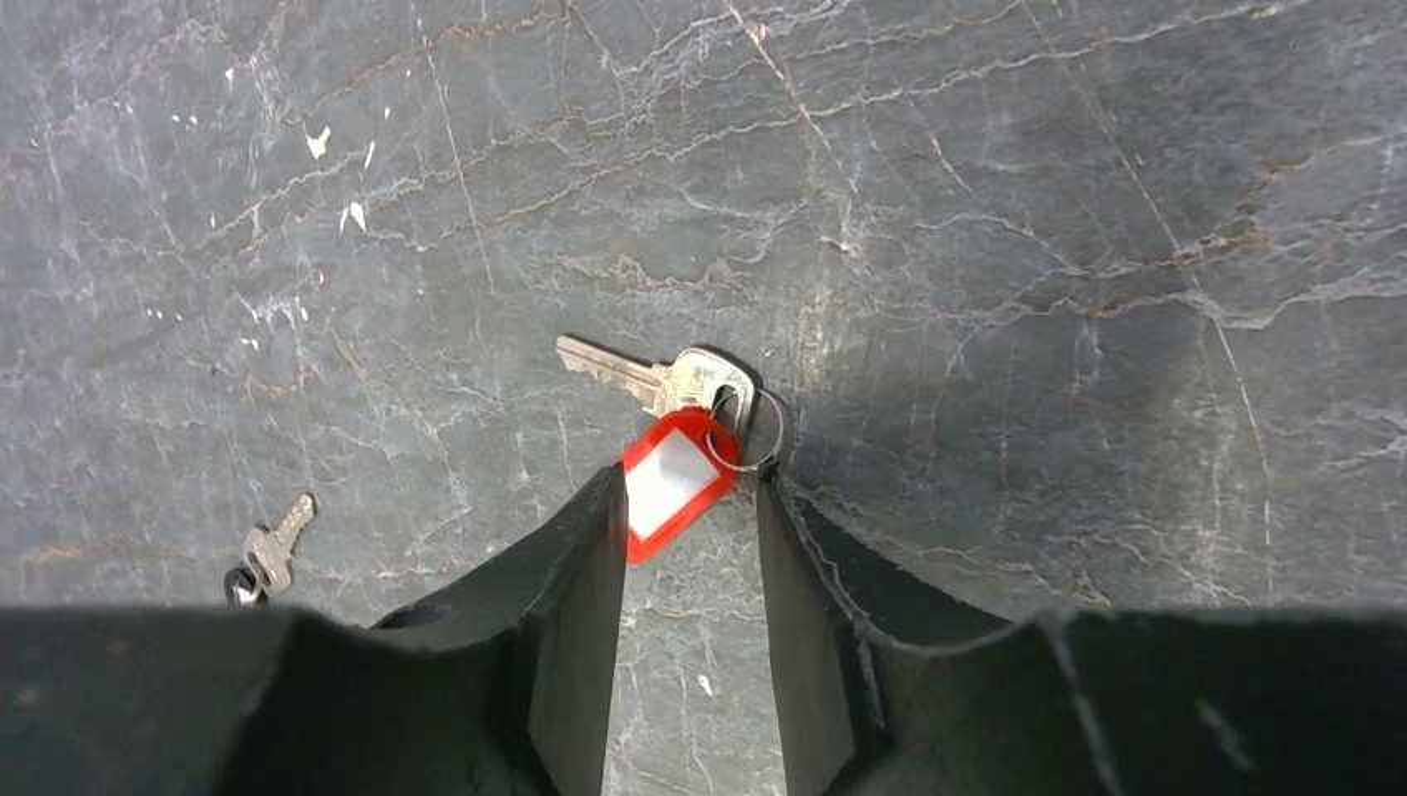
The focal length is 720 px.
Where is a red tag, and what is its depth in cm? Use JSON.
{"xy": [672, 478], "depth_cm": 15.7}
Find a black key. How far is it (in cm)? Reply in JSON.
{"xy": [266, 556], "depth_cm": 25.5}
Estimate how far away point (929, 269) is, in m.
0.13
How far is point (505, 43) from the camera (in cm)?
16.6
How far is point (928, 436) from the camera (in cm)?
13.5
